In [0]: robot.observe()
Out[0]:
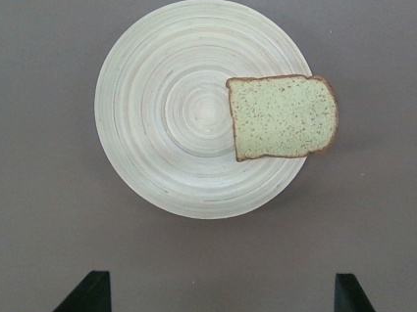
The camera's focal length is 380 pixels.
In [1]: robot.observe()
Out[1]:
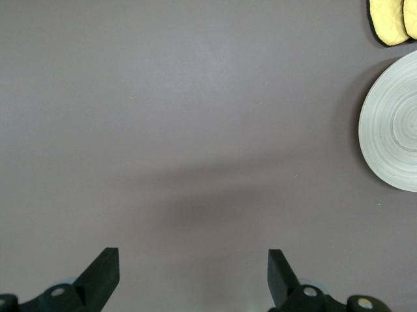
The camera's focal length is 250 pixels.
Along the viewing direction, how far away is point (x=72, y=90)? Roughly 51.7 cm.
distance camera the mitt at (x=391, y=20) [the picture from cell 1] 48.2 cm from the camera.
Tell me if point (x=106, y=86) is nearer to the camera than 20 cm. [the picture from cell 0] no
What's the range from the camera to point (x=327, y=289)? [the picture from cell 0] Estimated at 59.8 cm.
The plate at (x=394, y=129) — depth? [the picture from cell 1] I'd say 53.0 cm.
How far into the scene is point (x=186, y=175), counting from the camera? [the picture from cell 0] 55.6 cm.
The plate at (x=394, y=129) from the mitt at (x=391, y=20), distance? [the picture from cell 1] Around 21.6 cm, point to point.
